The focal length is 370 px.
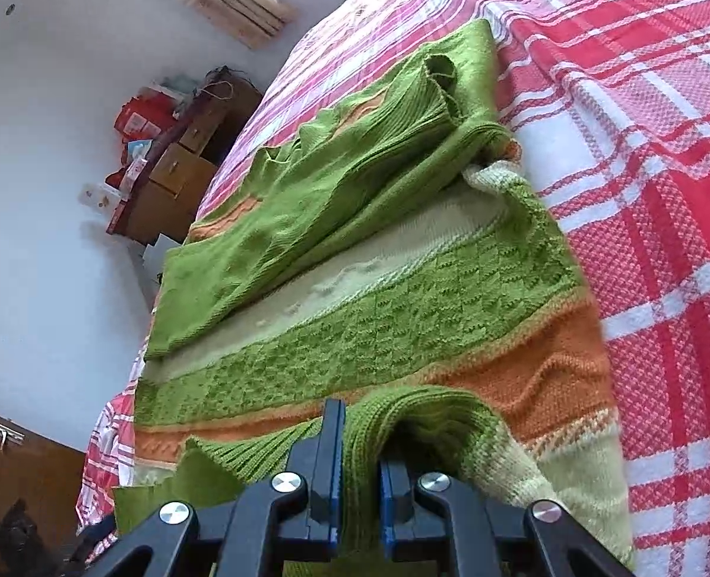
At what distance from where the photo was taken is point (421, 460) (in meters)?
0.09

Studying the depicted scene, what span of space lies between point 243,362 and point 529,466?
0.566 feet

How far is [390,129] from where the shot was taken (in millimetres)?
187

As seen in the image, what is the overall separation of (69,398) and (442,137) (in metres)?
1.94

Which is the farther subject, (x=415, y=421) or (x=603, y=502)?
(x=415, y=421)

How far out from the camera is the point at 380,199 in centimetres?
16.5

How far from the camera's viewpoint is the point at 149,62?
1.88 metres

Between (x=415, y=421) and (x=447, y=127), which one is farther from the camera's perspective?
(x=447, y=127)

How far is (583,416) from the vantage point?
7.1cm

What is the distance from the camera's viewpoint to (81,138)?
1.67 meters

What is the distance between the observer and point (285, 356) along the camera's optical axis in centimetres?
18.1

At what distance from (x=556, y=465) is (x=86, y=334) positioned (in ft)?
6.61

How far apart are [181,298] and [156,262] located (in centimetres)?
172.6

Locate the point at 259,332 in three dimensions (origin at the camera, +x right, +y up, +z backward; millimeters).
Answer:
(-57, -26, -212)

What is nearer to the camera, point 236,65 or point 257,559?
point 257,559

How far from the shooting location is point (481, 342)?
0.11 m

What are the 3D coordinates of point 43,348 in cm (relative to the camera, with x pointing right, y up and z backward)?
(-153.3, -25.7, -128.4)

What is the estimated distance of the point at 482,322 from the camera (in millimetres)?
109

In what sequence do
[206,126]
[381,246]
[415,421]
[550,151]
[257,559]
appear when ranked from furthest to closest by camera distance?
[206,126]
[381,246]
[550,151]
[415,421]
[257,559]

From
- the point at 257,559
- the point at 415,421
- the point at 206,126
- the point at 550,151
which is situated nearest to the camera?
the point at 257,559

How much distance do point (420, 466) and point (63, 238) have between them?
2.16 m

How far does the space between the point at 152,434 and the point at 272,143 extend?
0.37 meters

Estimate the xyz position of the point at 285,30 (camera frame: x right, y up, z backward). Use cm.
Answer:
(-40.8, 154.7, -174.9)
